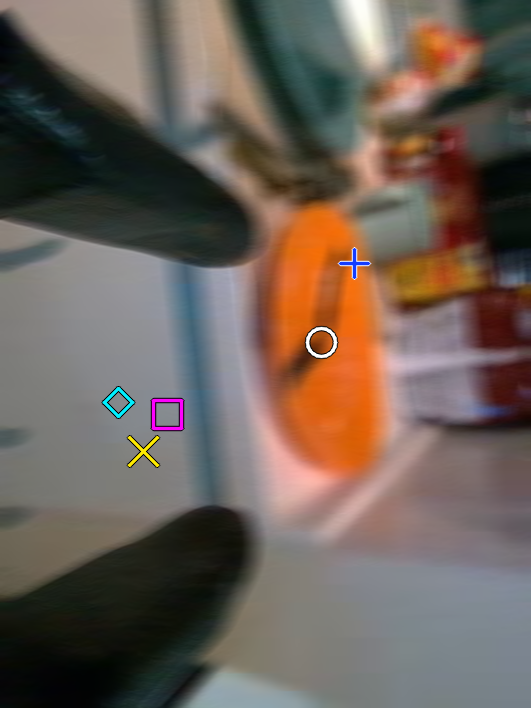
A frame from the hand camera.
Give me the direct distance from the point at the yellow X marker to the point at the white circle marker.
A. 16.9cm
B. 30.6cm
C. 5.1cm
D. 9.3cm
A
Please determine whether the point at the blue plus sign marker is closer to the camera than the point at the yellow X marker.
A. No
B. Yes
A
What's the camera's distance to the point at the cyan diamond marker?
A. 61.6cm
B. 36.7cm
B
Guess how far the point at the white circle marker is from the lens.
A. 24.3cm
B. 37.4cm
B
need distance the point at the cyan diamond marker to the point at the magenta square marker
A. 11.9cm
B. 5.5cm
B
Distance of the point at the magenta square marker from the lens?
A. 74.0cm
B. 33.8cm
B
